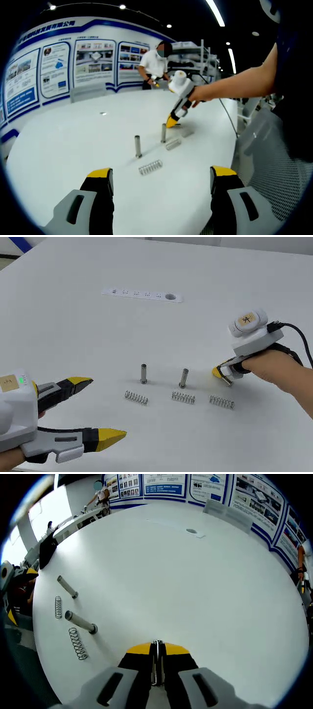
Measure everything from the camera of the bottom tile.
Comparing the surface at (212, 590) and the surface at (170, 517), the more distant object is the surface at (170, 517).
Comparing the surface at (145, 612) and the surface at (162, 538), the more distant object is the surface at (162, 538).
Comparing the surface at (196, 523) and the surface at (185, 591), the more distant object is the surface at (196, 523).
